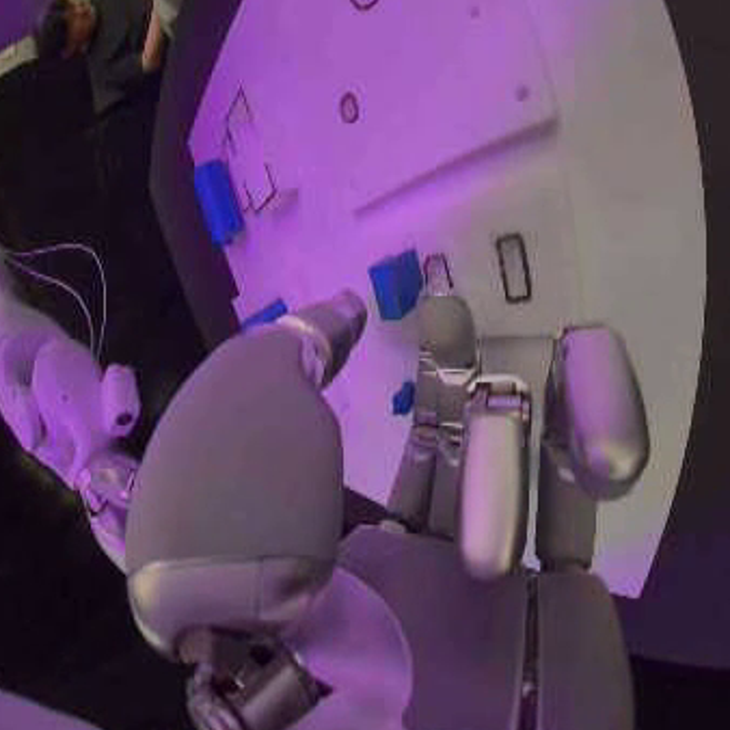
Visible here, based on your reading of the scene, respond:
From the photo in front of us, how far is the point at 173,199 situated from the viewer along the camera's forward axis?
1.227ft

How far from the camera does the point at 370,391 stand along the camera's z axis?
0.732 ft

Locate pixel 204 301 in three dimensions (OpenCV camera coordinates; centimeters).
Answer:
(-26.8, -8.4, 44.1)

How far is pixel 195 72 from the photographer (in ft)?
0.709

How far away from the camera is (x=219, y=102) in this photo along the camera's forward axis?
0.199 meters

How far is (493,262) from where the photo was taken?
0.114 meters

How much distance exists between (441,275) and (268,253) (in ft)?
0.534

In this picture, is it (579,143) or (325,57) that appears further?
(325,57)

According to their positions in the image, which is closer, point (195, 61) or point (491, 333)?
point (491, 333)

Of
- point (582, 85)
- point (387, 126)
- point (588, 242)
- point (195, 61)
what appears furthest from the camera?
point (195, 61)

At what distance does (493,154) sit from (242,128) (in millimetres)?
165

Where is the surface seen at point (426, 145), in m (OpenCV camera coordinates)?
(0.026, -0.075, 0.110)

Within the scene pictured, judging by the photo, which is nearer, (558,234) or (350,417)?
(558,234)

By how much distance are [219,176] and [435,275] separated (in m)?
0.207

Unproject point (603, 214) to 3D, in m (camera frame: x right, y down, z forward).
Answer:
(0.088, -0.044, 0.081)

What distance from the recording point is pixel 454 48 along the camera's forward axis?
0.276ft

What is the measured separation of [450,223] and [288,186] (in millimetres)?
111

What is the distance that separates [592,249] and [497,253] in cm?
3.9

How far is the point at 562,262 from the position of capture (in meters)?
0.095

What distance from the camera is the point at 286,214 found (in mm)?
201

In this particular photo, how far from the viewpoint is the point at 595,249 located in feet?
0.289

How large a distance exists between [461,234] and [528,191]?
0.109ft

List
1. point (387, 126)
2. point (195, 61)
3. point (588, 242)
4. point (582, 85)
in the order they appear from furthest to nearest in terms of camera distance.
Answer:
1. point (195, 61)
2. point (387, 126)
3. point (588, 242)
4. point (582, 85)
